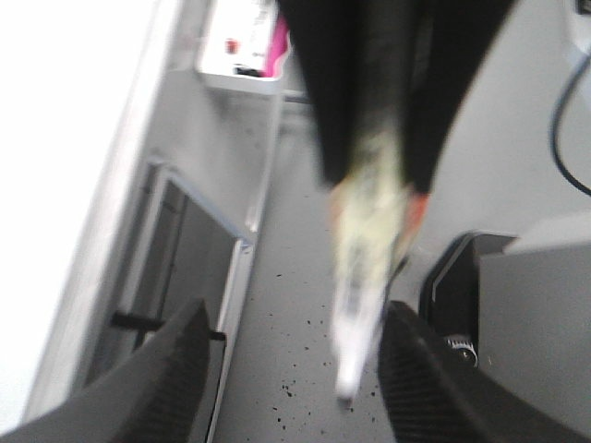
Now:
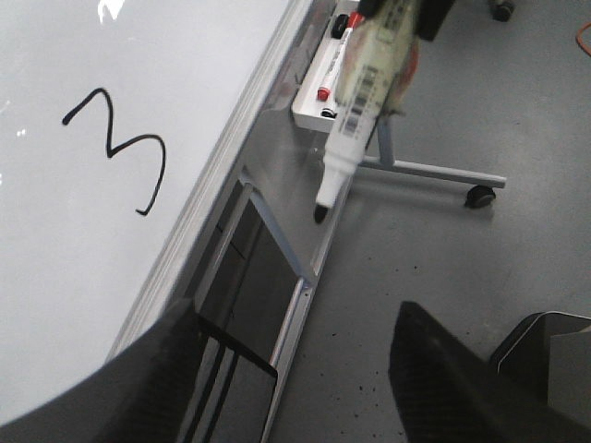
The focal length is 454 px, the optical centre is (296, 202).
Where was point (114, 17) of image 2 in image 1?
out of view
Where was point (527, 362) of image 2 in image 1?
[459, 281]
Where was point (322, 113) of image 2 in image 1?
[237, 71]
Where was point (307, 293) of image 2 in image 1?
[247, 252]
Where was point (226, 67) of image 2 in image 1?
[107, 42]
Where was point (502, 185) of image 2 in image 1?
hidden
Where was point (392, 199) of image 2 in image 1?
hidden
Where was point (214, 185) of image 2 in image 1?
[113, 191]
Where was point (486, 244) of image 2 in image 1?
hidden
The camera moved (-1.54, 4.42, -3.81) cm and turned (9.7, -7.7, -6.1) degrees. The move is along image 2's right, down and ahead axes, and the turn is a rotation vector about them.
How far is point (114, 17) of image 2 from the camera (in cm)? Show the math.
Match in image 1: out of view, so can't triangulate
Depth by eye ≈ 29.5 cm
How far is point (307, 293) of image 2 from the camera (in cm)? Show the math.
Match in image 1: (247, 252)
Lens distortion: small
With the camera's turn undone = (247, 252) rotated by (-9.7, 7.7, 6.1) degrees = (298, 329)
Shift in y = 329 - 293 = 36 px
Pixels from centre = 329 - 202 = 127 px
Depth = (focal length · move down - pixels from centre · move ahead) / shift = (454 · 4.42 - 127 · (-3.81)) / 36 = (2006.68 - (-483.87)) / 36 = 2490.55 / 36 = 69.2 cm
